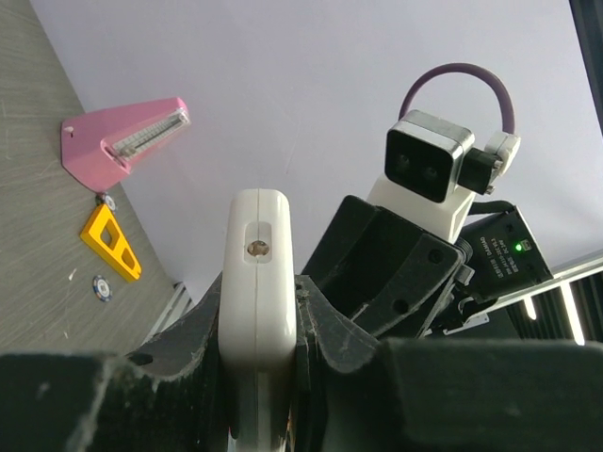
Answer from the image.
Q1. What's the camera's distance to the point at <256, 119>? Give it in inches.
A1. 31.7 inches.

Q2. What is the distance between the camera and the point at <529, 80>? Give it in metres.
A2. 0.820 metres.

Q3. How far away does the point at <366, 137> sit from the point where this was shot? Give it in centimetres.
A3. 82.8 centimetres.

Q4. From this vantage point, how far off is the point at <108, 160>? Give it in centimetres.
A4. 62.2 centimetres.

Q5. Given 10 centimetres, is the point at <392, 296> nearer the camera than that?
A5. No.

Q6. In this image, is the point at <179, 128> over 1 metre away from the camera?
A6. No.

